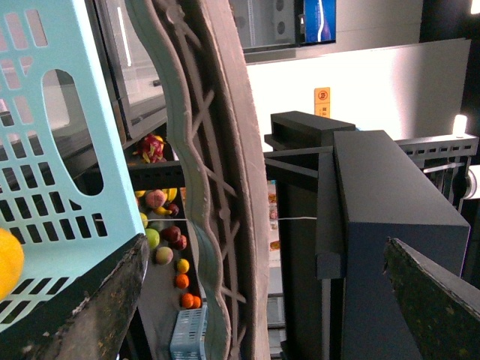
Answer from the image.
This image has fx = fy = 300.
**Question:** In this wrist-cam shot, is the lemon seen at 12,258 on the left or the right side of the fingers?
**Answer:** Left, as far as I can tell.

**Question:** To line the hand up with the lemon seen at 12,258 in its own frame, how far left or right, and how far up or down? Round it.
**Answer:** The gripper should go 0.20 m to the left and 0.11 m down.

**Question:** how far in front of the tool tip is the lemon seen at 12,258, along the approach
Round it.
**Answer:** 0.10 m.

